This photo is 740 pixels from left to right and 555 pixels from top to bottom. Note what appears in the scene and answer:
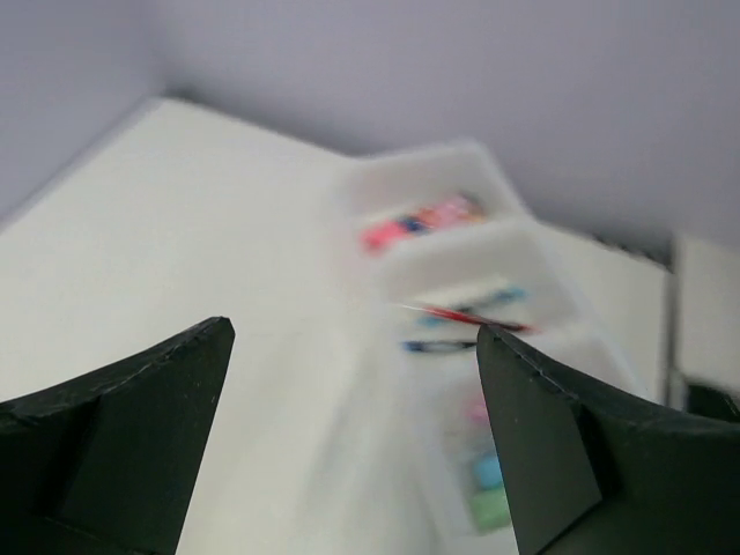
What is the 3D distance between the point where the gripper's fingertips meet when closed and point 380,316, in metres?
0.25

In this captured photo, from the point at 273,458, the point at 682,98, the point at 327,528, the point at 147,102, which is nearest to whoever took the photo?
the point at 327,528

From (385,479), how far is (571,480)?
310mm

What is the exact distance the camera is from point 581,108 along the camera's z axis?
0.47 m

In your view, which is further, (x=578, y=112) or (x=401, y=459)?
(x=578, y=112)

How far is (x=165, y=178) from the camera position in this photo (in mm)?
542

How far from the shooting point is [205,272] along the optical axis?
46.9 centimetres

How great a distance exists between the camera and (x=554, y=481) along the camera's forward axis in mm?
88

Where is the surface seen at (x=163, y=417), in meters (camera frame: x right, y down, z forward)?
(-0.047, 0.031, 0.104)

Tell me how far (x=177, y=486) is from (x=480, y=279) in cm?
40.0

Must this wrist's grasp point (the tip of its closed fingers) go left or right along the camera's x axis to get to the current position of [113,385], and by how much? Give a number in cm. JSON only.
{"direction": "left", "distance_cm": 4.4}

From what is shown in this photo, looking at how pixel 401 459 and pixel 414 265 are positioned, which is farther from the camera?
pixel 414 265

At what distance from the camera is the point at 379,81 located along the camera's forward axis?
538mm

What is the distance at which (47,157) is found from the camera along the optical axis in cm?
52.8

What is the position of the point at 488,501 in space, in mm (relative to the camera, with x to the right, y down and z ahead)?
(92, 171, 351)

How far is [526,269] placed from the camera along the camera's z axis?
0.45 m

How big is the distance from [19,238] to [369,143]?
16.61 inches

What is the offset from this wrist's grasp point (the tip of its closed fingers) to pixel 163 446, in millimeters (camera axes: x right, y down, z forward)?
(-42, 21, -45)

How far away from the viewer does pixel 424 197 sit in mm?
519

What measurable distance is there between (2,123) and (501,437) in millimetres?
582

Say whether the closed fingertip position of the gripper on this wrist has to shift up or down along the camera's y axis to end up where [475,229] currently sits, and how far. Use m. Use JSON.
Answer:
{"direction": "up", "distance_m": 0.064}

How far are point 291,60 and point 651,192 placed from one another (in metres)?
0.45

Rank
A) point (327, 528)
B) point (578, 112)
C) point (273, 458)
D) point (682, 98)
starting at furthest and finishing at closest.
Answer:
point (578, 112) > point (682, 98) > point (273, 458) > point (327, 528)

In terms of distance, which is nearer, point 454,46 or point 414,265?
point 414,265

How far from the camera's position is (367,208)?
1.670ft

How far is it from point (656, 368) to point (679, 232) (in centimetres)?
19.1

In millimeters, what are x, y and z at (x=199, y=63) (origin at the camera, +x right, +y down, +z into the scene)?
(-239, -307, 632)
